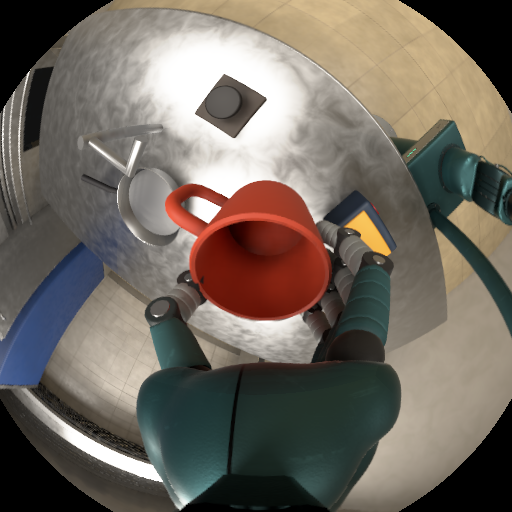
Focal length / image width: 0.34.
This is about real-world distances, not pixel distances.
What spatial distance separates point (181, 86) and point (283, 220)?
426 millimetres

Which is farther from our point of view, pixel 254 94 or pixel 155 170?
pixel 155 170

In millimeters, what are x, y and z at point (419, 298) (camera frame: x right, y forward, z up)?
(671, 489, -175)

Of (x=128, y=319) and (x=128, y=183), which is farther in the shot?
(x=128, y=319)

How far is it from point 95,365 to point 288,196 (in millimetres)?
3149

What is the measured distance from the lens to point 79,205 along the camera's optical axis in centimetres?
48.3

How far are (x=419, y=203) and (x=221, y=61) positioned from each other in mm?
564

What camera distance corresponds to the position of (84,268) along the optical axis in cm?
106.4

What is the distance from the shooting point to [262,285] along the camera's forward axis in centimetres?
16.0

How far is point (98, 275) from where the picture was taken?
1.416 metres

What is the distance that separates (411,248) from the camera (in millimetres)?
379

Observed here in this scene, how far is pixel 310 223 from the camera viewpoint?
9.6cm

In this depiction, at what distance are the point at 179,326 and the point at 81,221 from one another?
0.945 meters

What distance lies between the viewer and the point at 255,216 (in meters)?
0.081

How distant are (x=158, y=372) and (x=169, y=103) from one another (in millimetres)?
474

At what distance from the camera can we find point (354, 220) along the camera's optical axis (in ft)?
0.956

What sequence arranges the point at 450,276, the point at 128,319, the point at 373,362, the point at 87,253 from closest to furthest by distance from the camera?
the point at 373,362
the point at 87,253
the point at 450,276
the point at 128,319

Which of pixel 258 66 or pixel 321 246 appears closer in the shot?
pixel 321 246

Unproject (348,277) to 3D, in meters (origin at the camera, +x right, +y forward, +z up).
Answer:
(0.057, 0.099, -0.013)

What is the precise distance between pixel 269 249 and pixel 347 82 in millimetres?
1345

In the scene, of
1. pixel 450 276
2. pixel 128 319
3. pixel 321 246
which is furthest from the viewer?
pixel 128 319

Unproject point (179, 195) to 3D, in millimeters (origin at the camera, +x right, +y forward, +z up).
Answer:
(-52, 107, 41)

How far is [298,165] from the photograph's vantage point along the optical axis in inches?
12.86
